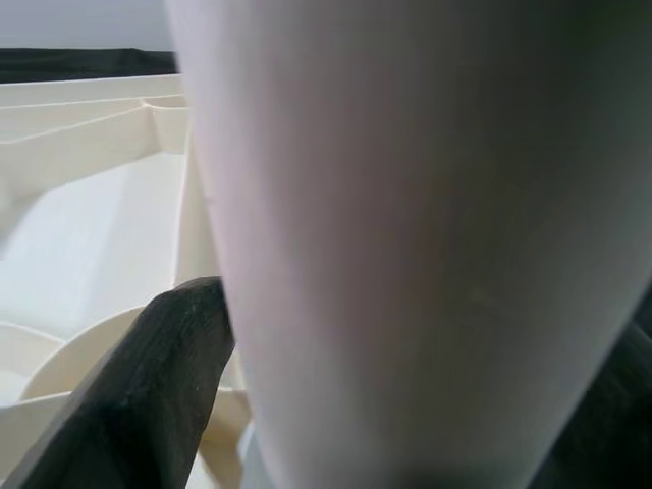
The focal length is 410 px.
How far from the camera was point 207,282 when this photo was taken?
0.273ft

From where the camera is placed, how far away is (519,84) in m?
0.090

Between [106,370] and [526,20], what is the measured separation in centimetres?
10.9

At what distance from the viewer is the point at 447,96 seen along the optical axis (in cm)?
8.6

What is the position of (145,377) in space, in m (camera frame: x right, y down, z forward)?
(-0.026, 0.020, 0.060)

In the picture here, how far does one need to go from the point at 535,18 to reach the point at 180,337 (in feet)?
0.335

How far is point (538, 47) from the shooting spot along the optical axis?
9.5 centimetres

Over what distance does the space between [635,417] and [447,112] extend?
0.060 meters

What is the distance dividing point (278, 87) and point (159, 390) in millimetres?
67

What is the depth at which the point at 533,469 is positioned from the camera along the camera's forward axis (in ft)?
0.239

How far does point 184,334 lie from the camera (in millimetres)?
69

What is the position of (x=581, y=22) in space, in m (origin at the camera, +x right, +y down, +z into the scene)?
(0.065, -0.055, 0.105)

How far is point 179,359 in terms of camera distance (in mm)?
66

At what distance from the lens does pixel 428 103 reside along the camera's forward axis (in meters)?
0.085

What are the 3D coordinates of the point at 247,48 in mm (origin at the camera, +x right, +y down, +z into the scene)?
(-19, -45, 98)

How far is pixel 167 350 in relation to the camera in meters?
0.064
